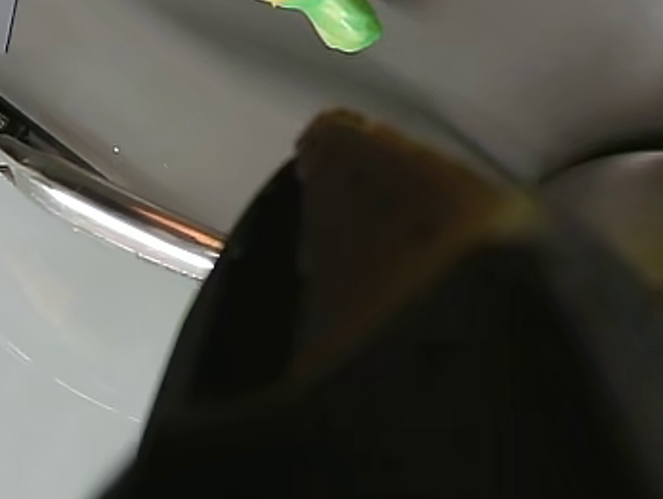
The distance between the lens and pixel (98, 438) is 547 mm.
The distance between the lens and pixel (20, 371) is 534 mm.
The distance between the lens and pixel (610, 73) is 288 mm.
The distance between the lens and pixel (132, 109) is 463 mm.
